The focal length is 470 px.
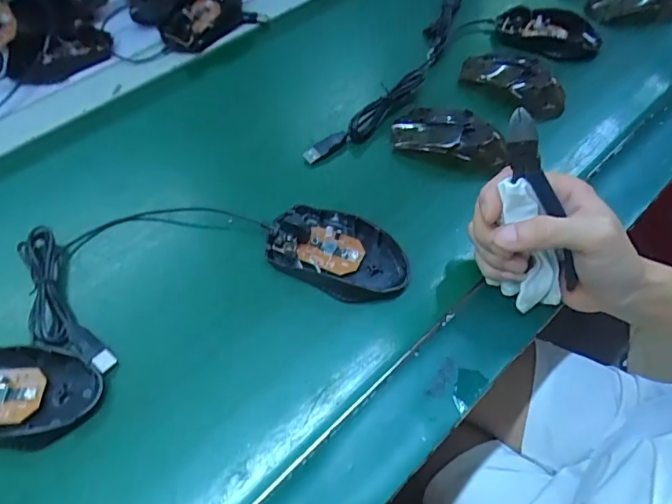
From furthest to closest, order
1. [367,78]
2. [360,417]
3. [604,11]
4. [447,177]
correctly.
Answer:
[367,78] → [604,11] → [447,177] → [360,417]

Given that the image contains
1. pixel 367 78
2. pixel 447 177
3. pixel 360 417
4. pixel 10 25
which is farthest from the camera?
pixel 367 78

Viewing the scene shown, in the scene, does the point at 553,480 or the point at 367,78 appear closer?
the point at 553,480

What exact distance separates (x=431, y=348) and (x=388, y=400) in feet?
0.158

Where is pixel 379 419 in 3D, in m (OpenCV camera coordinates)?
(0.029, 0.110, 0.307)

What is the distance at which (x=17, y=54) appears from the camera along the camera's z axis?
18.77 inches

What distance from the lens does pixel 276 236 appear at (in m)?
0.381

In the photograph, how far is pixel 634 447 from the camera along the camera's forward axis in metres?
0.406

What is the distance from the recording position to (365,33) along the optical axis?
68.3 cm

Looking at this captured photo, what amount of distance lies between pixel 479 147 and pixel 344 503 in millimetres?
302

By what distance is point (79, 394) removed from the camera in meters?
0.315

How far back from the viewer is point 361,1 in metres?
0.599

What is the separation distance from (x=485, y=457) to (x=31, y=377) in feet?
1.374

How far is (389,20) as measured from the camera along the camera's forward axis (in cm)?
70.4

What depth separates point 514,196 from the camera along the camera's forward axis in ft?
0.981

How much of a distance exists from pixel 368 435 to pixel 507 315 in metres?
0.135

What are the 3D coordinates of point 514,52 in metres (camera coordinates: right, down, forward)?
(0.194, -0.216, 0.506)

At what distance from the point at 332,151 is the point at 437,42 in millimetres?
190

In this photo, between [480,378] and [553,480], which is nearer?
[480,378]

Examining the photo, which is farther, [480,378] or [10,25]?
[10,25]

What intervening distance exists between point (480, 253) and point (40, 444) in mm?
317

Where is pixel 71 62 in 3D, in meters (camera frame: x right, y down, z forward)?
(-0.286, -0.205, 0.505)

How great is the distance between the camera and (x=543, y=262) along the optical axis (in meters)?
0.322
